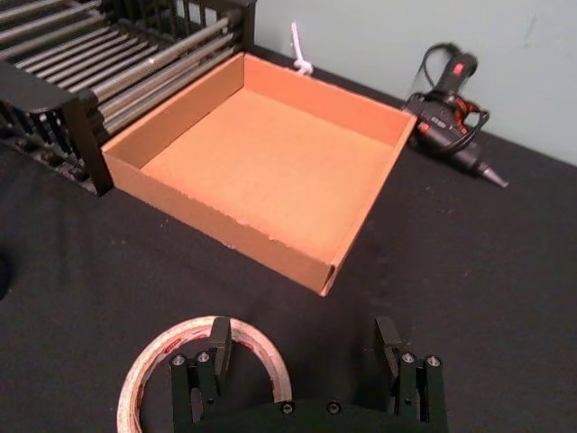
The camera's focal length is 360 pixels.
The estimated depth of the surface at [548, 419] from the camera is 211 mm.
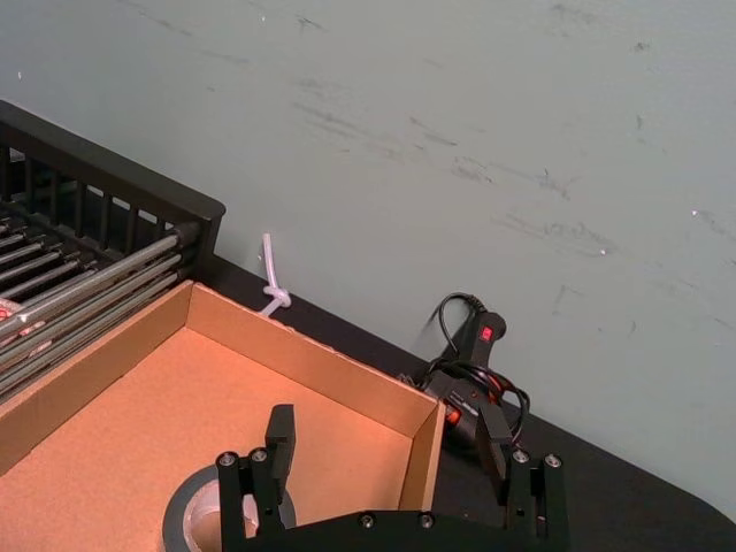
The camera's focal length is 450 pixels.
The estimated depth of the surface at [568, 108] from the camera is 306 mm.
